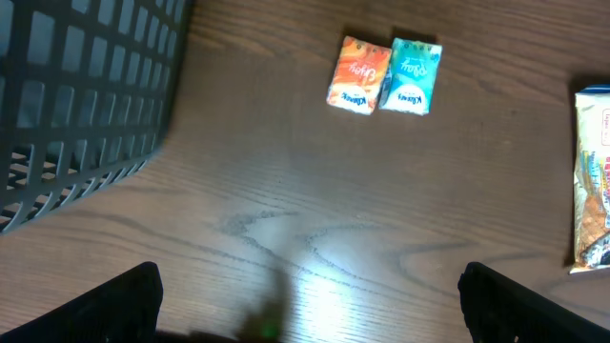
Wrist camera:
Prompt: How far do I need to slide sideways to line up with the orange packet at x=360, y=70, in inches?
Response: Right by 2.3 in

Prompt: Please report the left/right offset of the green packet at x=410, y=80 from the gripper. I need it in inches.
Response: Right by 4.3 in

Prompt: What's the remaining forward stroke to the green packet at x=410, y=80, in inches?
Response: About 10.5 in

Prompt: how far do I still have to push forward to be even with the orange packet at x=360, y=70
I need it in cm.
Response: About 27.9 cm

